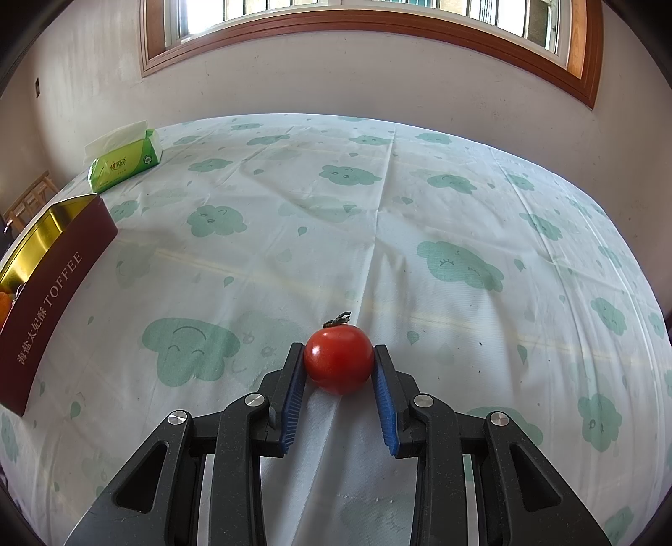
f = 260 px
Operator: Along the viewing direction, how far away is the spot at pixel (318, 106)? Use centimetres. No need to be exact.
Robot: 61 cm.
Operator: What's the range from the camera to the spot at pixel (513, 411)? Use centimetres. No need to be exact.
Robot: 10 cm.
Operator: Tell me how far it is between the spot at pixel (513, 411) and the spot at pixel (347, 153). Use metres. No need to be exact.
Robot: 0.31 m.
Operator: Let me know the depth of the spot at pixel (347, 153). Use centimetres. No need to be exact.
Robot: 30 cm.
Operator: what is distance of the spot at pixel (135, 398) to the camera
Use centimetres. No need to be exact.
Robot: 10 cm.
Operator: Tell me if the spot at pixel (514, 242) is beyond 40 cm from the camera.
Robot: No.
